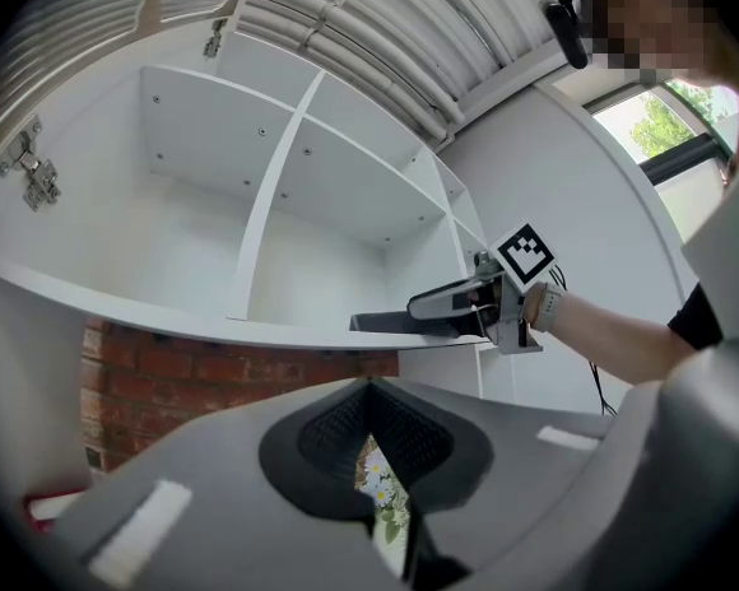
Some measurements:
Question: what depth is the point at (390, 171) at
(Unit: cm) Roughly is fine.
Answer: 33

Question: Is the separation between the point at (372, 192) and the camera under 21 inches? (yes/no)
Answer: Yes.

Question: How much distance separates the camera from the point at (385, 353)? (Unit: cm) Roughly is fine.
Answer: 61

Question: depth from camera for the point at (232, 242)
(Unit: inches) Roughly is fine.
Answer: 14

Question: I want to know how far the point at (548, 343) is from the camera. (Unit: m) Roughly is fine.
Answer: 0.67

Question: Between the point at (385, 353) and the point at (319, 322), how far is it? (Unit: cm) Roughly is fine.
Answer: 27

